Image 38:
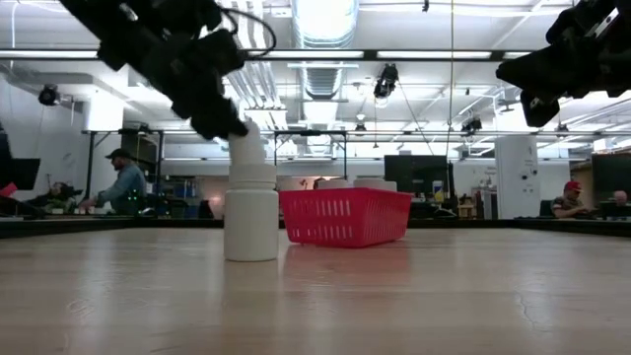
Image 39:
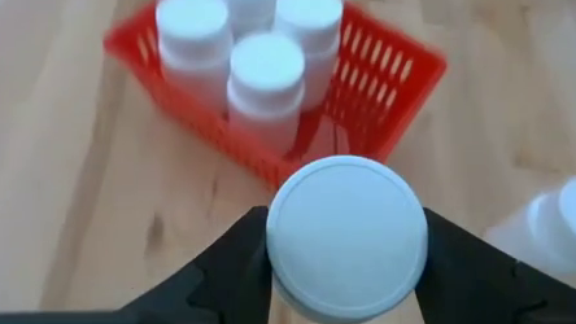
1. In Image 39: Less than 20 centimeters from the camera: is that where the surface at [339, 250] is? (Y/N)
Y
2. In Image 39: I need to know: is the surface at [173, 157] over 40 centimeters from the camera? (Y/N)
N
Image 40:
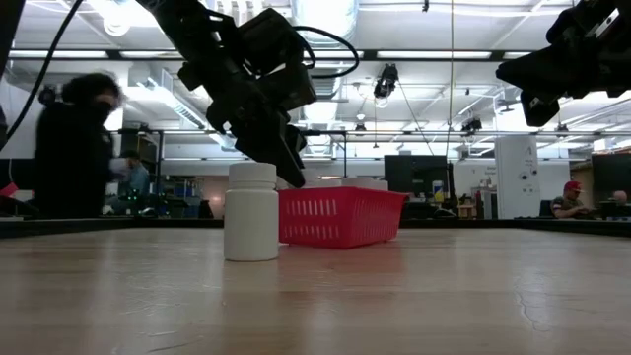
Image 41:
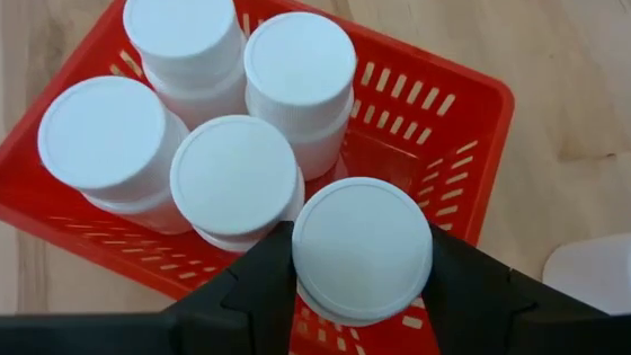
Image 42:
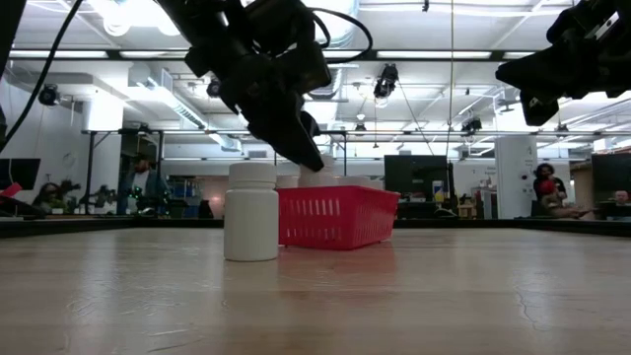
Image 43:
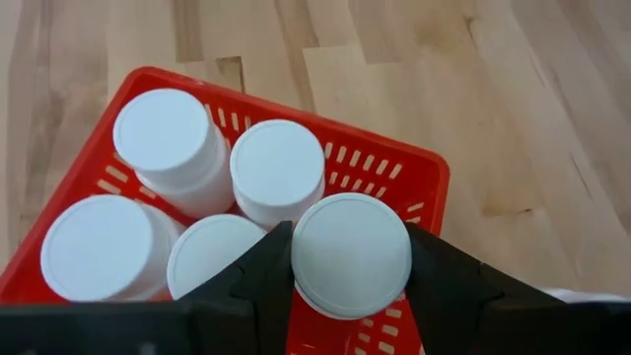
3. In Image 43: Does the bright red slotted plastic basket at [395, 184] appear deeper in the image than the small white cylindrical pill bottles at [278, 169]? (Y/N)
Y
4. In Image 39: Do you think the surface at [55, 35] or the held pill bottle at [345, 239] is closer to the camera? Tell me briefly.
The held pill bottle at [345, 239] is nearer the lens.
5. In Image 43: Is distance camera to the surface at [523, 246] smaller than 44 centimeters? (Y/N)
Y
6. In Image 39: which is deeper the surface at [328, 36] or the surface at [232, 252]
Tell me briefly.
That's the surface at [328, 36].
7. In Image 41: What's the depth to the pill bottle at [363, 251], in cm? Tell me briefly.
It's 8.9 centimeters away.
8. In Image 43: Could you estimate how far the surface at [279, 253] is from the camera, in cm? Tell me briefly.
That's 8.1 centimeters.
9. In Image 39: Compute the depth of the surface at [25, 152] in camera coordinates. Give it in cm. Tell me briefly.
24.4 centimeters from the camera.
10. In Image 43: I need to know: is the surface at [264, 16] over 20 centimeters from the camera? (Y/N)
Y
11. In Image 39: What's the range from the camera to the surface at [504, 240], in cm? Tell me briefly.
I'd say 21.6 centimeters.
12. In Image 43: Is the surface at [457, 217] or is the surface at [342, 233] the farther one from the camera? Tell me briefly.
The surface at [457, 217], by depth.
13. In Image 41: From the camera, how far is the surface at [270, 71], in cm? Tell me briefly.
Maybe 11.1 centimeters.
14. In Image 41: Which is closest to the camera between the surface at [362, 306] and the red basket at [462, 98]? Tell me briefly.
The surface at [362, 306], it seems.
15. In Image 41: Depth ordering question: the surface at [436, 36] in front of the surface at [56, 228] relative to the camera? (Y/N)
N
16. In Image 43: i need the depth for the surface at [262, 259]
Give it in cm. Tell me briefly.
The surface at [262, 259] sits about 7.6 centimeters away.
